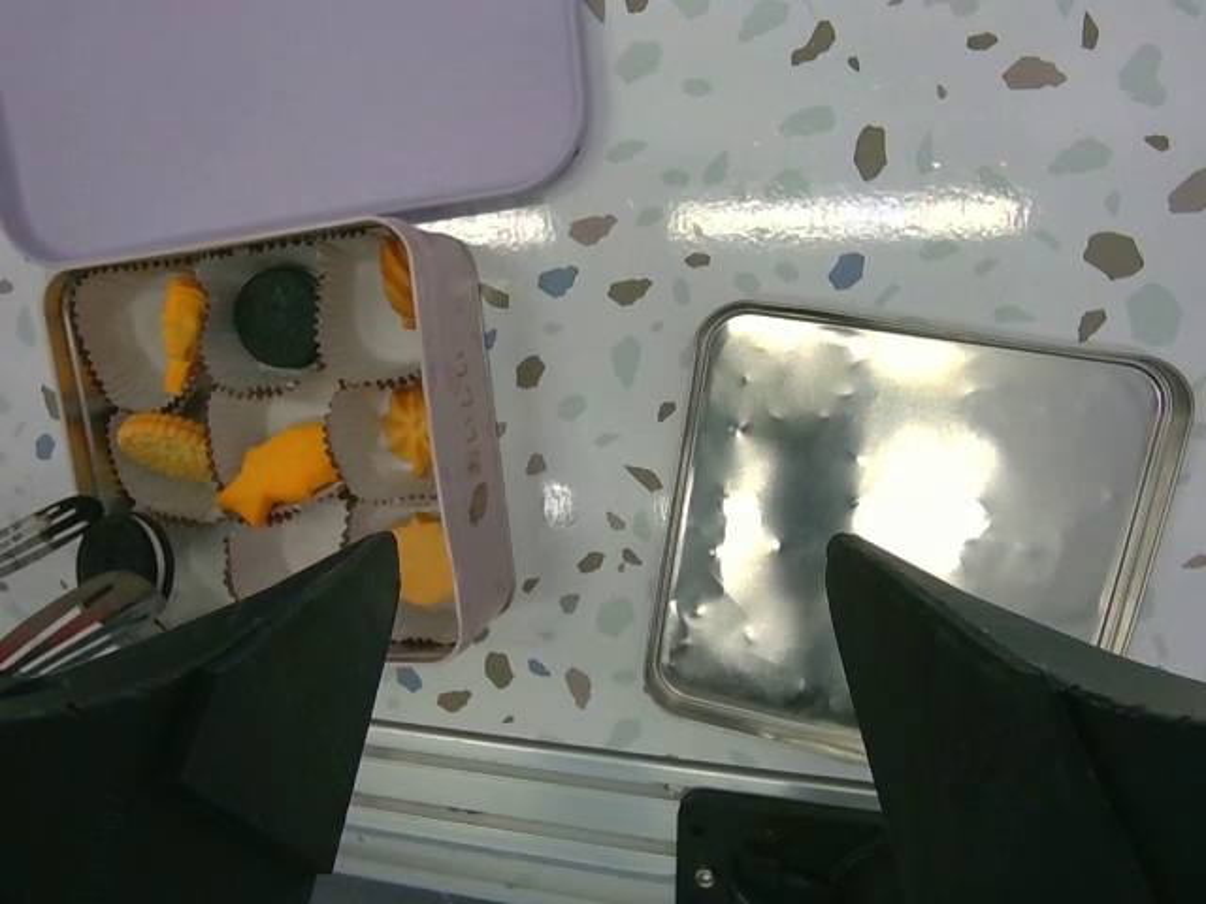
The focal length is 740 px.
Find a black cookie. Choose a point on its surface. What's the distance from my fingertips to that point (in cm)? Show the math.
Where the fingertips would meet: pixel (611, 553), depth ≈ 14.9 cm
Black cookie: pixel (277, 300), depth ≈ 33.3 cm
Forward = object depth − fingertip depth = 33.3 − 14.9 = 18.4 cm
Right of the fingertips ≈ -15.2 cm
Down from the fingertips ≈ -9.2 cm
Distance = √(forward² + right² + down²) = √(18.4² + (-15.2)² + (-9.2)²) = 25.6 cm
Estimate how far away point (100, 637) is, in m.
0.32
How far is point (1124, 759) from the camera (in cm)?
6.2
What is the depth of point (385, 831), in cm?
38.8
